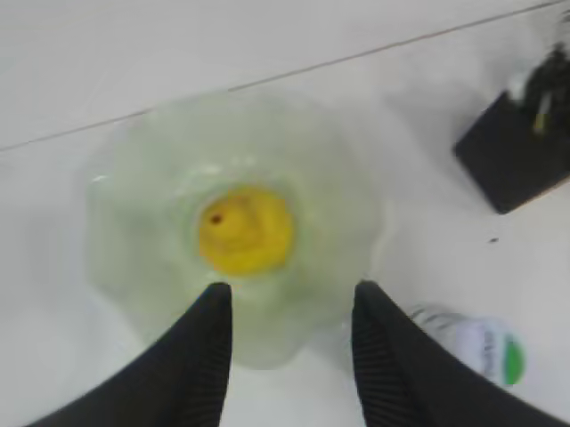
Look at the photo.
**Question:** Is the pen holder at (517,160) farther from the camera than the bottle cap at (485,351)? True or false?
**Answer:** true

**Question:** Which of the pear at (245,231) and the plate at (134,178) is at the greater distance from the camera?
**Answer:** Farther: the plate

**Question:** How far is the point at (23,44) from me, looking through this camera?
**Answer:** 416 mm or so.

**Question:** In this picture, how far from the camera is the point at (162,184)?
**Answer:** The depth is 362 mm.

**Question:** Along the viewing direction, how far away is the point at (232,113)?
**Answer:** It's 384 mm away.

